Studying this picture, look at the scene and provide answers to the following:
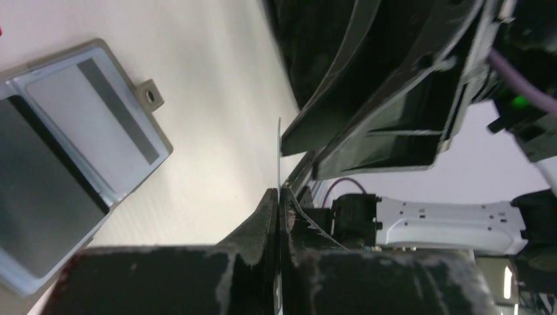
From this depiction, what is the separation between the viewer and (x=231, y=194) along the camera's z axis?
35.1cm

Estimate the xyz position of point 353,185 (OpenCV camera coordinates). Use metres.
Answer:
(0.195, 0.075, 0.790)

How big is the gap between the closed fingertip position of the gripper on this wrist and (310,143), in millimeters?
48

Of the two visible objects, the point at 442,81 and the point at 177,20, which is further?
the point at 177,20

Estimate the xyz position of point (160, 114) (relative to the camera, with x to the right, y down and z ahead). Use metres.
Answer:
(-0.111, -0.040, 0.256)

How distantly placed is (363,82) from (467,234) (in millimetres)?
338

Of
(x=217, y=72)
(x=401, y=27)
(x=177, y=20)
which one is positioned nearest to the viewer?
(x=401, y=27)

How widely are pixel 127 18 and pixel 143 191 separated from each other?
0.14 m

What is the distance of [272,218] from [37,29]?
192mm

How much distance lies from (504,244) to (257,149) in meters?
0.37

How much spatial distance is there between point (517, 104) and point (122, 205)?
320 millimetres

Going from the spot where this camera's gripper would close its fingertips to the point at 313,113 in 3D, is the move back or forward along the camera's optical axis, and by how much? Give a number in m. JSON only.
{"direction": "forward", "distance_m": 0.026}

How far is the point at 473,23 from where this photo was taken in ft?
0.47

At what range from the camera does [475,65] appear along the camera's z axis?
15.7 cm

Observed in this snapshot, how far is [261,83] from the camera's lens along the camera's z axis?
45.3cm

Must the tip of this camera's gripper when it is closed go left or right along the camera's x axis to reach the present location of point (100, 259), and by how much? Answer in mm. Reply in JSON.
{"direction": "left", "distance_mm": 19}

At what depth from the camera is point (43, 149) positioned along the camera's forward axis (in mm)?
158

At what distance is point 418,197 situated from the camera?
0.74 m

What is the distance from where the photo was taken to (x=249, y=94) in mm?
413

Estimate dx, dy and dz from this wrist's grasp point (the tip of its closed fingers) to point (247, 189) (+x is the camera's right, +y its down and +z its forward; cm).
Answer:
(-4.6, 2.4, 23.9)

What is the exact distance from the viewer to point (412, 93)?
0.16 m

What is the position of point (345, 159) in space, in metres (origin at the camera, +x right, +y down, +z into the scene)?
(0.034, 0.000, 0.154)

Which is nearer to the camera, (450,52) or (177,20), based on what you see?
(450,52)

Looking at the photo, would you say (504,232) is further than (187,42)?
Yes

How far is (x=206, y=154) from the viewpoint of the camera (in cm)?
31.1

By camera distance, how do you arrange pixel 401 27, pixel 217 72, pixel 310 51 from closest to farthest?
pixel 401 27
pixel 217 72
pixel 310 51

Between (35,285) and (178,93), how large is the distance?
187 millimetres
